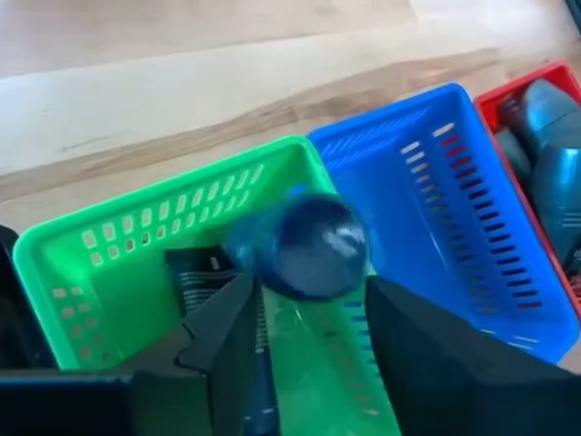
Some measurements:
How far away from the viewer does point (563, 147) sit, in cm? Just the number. 21.2
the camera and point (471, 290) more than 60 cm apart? No
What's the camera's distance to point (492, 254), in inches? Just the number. 9.2
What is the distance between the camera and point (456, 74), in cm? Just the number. 32.4
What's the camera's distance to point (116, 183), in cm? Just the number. 18.4
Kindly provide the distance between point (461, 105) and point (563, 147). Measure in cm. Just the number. 5.7
